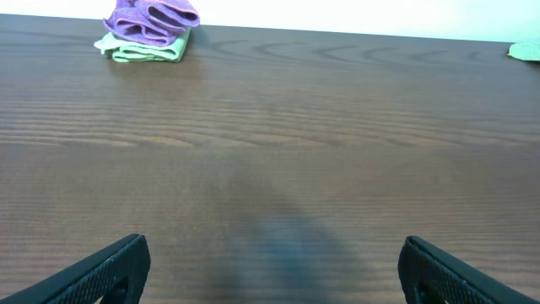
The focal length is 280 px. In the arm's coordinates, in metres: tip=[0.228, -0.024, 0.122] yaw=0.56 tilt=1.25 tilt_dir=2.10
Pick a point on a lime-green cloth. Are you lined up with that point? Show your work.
Lime-green cloth: pixel (126, 51)
Where the gripper would land, going straight down: below the picture
Gap right in the picture ≈ -0.212 m
Gap up in the picture ≈ 0.361 m
Picture right, in the arm's axes = (cos(yaw), sin(yaw)) = (cos(0.56), sin(0.56)) = (0.847, 0.531)
Picture up, in the arm's axes = (-sin(yaw), cos(yaw)) = (-0.531, 0.847)
Move = gap right · picture right + gap up · picture up = -0.212 · (0.847, 0.531) + 0.361 · (-0.531, 0.847) = (-0.371, 0.193) m
Target = tip + move = (0.228, -0.024) + (-0.371, 0.193) = (-0.143, 0.169) m
Distance to move = √((-0.371)² + 0.193²) = 0.418 m
Lined up (within 0.02 m)? 0.418 ≥ 0.02, so no
